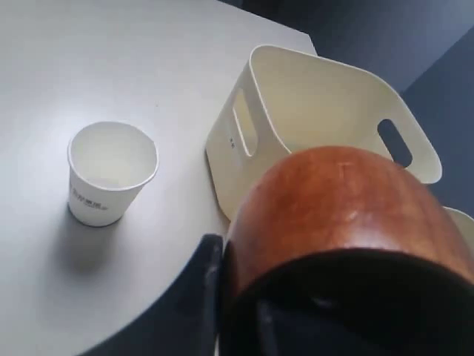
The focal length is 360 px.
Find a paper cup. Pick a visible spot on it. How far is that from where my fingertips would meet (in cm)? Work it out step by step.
Where the fingertips would meet: at (234, 259), depth ≈ 12.0 cm
Paper cup: at (112, 157), depth ≈ 34.8 cm
Ahead = object depth − fingertip depth = 34.8 − 12.0 = 22.8 cm
Right of the fingertips ≈ -11.7 cm
Down from the fingertips ≈ -3.6 cm
Straight-line distance = √(ahead² + right² + down²) = √(22.8² + (-11.7)² + (-3.6)²) = 25.9 cm
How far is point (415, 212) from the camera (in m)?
0.086
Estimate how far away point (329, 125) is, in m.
0.553
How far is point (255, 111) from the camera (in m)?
0.353
